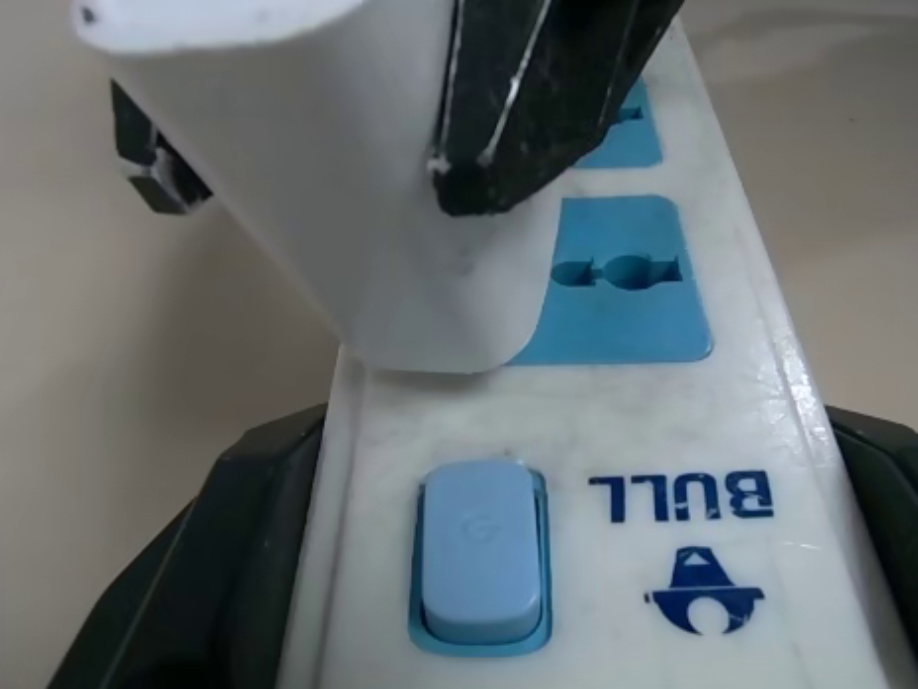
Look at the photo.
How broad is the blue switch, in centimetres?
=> 1.1 centimeters
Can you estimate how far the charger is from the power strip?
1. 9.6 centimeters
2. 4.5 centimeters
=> 2.
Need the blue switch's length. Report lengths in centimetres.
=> 1.7 centimeters
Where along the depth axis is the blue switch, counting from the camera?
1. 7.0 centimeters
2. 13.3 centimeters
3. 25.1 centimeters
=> 1.
